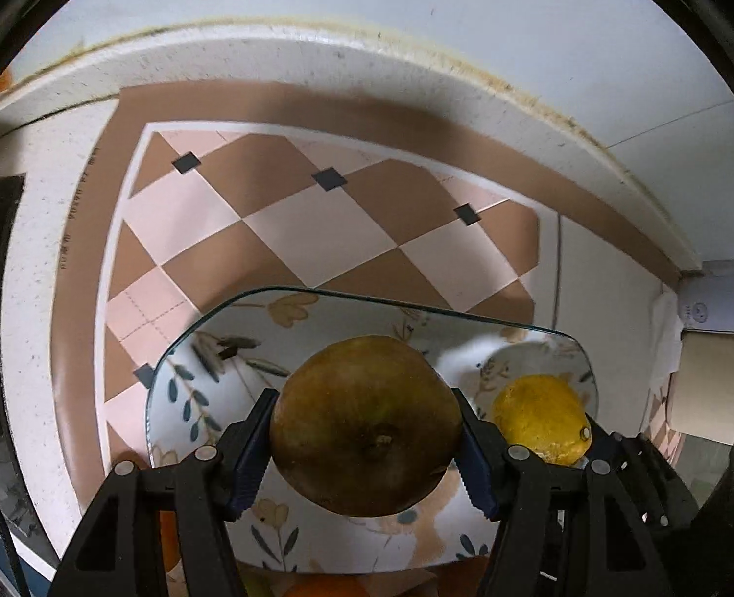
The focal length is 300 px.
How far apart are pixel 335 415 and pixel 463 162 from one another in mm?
164

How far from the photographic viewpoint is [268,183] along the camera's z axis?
144 millimetres

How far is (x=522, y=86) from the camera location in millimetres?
127

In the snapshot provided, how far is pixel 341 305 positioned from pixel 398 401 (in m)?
0.054

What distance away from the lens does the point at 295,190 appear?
0.147m

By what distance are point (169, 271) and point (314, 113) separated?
4.67 inches

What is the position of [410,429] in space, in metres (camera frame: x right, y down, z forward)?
(0.013, 0.038, 0.081)

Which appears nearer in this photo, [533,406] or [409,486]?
[409,486]

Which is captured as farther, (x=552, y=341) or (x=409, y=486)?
(x=552, y=341)

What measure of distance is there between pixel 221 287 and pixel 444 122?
16.6 centimetres

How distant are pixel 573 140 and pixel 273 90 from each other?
19.3 centimetres

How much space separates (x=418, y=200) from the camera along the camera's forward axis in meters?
0.162

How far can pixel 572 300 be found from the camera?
0.618 feet

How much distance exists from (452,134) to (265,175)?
0.118m

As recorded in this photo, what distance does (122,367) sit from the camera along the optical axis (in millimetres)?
123

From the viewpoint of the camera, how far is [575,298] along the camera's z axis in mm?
189

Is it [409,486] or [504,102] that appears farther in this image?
[504,102]

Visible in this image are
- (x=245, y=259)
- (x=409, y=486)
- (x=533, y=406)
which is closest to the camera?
(x=409, y=486)

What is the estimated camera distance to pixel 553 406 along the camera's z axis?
0.364ft

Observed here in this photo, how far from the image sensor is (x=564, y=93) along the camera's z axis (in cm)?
11.8

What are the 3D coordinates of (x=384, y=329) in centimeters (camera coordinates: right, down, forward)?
(0.8, 1.4, 13.5)

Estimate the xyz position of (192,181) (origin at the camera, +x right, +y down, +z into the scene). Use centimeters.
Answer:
(-9.4, -6.5, 13.5)

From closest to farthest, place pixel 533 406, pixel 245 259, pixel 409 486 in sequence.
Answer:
1. pixel 409 486
2. pixel 533 406
3. pixel 245 259
